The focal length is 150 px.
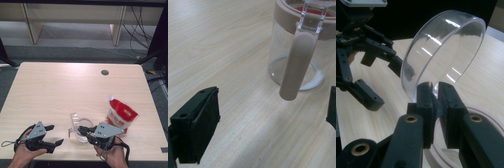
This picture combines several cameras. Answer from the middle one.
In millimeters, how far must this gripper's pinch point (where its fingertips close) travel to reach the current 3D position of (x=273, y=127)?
61

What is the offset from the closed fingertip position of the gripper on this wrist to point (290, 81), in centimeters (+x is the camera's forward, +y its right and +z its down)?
(2.3, 1.8, -1.0)

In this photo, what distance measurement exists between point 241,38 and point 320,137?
0.650 ft

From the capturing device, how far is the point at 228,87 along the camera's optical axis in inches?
7.62

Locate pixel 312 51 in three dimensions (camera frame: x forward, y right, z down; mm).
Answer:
(115, 47, -25)

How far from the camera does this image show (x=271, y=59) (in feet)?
0.619

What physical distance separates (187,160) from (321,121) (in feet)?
0.470

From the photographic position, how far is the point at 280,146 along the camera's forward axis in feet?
0.481

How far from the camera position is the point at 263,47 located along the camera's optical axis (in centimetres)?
25.4

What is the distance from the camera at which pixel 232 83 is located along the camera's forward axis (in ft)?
0.648

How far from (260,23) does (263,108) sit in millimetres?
202

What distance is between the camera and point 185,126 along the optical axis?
0.066 meters

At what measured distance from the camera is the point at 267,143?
14.8 centimetres

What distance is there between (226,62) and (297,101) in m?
0.114

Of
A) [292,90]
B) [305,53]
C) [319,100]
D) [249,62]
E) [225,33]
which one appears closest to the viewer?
[305,53]

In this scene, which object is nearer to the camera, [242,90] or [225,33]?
[242,90]

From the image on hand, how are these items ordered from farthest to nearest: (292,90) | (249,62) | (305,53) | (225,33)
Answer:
(225,33) → (249,62) → (292,90) → (305,53)

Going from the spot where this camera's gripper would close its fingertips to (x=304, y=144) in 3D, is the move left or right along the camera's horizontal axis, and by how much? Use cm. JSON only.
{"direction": "right", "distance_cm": 3.6}

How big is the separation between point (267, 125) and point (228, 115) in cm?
4.3

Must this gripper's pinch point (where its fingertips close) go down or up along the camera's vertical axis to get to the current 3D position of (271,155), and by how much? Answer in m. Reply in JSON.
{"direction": "down", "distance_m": 0.059}

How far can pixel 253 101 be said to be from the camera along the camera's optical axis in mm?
180

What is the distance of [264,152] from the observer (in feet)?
0.467

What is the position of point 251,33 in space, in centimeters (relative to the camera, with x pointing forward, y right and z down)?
(28.1, 0.0, -9.4)

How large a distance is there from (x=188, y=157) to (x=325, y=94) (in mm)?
174

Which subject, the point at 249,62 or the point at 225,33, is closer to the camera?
the point at 249,62

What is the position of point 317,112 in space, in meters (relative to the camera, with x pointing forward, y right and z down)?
(0.172, 0.076, 0.034)

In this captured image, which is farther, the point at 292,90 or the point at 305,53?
the point at 292,90
